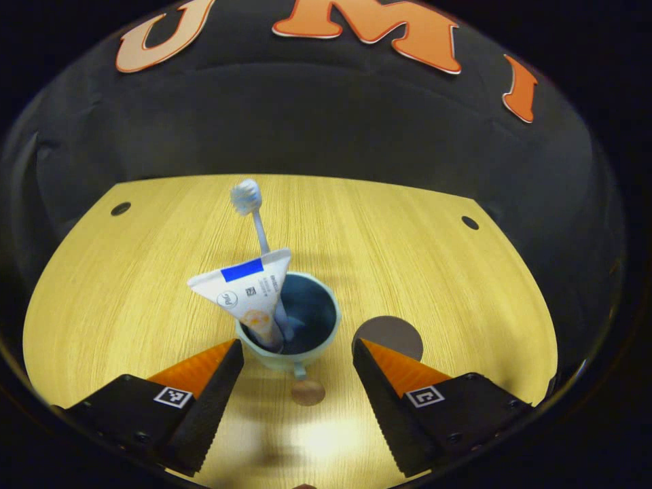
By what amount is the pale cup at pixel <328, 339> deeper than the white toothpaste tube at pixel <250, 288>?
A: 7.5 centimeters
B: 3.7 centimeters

B: 3.7 centimeters

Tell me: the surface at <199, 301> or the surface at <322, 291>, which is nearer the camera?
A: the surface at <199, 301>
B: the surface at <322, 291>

B: the surface at <322, 291>

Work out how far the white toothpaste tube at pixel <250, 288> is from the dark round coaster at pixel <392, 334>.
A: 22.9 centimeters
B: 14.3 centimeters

A: 22.9 centimeters

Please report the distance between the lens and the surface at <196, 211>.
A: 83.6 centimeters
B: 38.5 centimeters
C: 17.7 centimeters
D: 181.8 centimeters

B: 38.5 centimeters

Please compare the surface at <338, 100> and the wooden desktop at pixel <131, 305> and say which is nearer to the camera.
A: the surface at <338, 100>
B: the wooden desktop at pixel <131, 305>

B: the wooden desktop at pixel <131, 305>

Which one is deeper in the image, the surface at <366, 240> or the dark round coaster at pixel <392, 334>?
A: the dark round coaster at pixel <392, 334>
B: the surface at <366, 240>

B: the surface at <366, 240>

